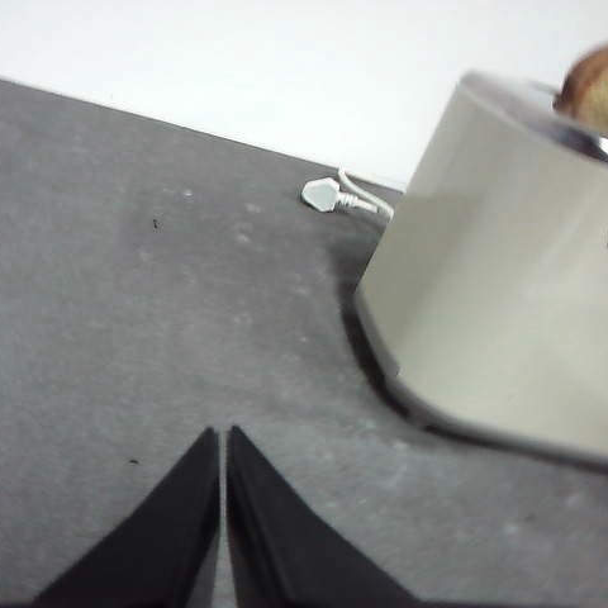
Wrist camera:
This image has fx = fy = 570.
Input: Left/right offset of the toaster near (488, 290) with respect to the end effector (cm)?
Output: right: 13.5 cm
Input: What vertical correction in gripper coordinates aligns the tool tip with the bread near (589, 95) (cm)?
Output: up: 6.8 cm
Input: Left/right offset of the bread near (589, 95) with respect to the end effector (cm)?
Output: right: 20.8 cm
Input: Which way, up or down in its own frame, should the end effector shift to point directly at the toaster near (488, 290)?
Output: down
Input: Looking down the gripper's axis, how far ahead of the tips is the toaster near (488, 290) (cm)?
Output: 17.5 cm
